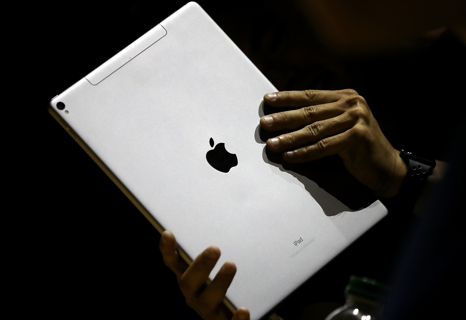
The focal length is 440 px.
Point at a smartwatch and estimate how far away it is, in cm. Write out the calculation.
Location: (413, 179)
Edge pixels: (404, 211), (419, 156)
Span in pixels = sqrt((419 - 404)**2 + (211 - 156)**2) = 57 px
Real span ~ 6.2 cm
Depth = focal length * real span / span in pixels = 440 * 6.2 / 57 = 47.9 cm
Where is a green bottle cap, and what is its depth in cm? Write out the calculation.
Location: (366, 288)
Edge pixels: (347, 284), (385, 292)
Span in pixels = sqrt((385 - 347)**2 + (292 - 284)**2) = 39 px
Real span ~ 3.6 cm
Depth = focal length * real span / span in pixels = 440 * 3.6 / 39 = 40.6 cm
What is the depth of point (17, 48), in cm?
45.5
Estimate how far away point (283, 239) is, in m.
0.386
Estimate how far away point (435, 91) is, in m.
0.543
